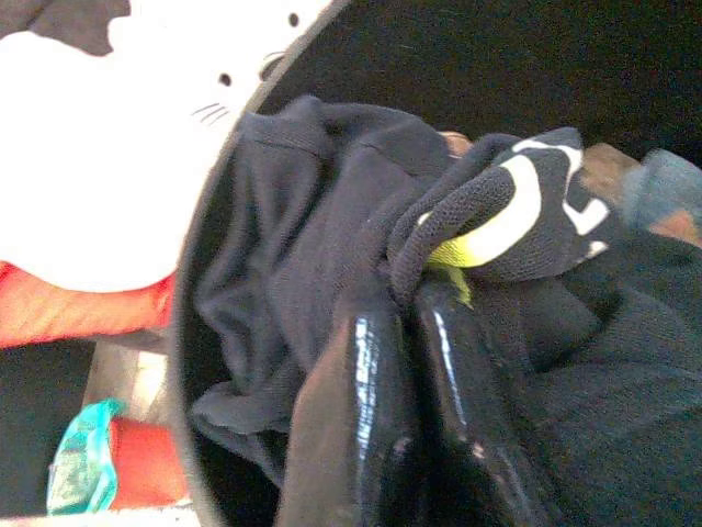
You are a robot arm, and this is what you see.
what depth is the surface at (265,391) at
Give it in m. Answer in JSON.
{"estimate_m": 0.150}
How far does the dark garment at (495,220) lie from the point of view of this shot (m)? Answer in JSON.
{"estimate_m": 0.089}
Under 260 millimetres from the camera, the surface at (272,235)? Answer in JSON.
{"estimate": true}
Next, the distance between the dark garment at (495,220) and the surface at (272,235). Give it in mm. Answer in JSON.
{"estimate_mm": 92}
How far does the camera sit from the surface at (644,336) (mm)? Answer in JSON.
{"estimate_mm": 104}
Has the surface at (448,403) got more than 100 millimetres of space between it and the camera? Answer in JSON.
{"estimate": false}
